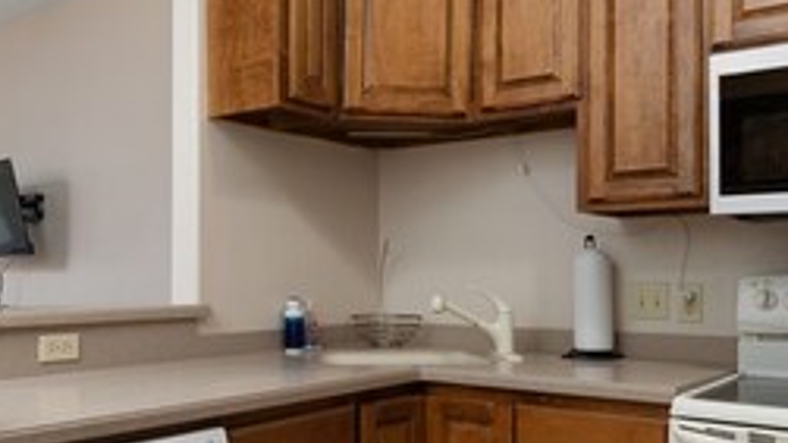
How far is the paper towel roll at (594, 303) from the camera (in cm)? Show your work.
Edges: (594, 235), (594, 356)
Real size ≈ 35.4 cm
Size in pixels = 356 - 235 = 121 px
Focal length ≈ 810 px
Distance from the camera = focal length * real size / size in pixels = 810 * 35.4 / 121 = 237.0 cm
